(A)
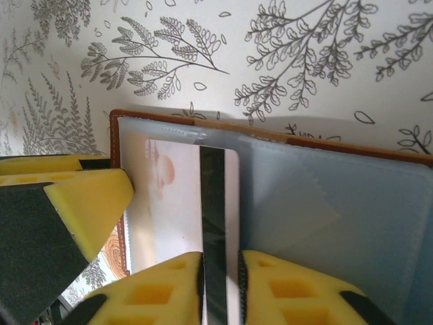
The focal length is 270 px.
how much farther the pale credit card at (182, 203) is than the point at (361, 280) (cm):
3.7
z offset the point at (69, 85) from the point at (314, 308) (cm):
11.7
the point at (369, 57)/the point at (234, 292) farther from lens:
point at (234, 292)
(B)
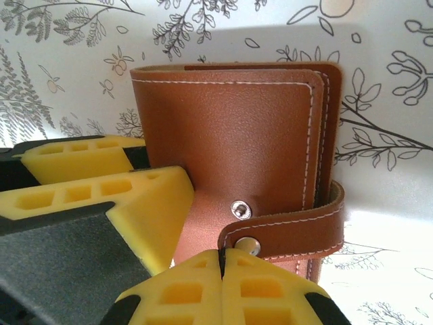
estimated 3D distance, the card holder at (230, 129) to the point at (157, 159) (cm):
4.1
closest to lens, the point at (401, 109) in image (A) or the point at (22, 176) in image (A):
point at (401, 109) in image (A)
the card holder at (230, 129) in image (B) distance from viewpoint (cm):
8.8
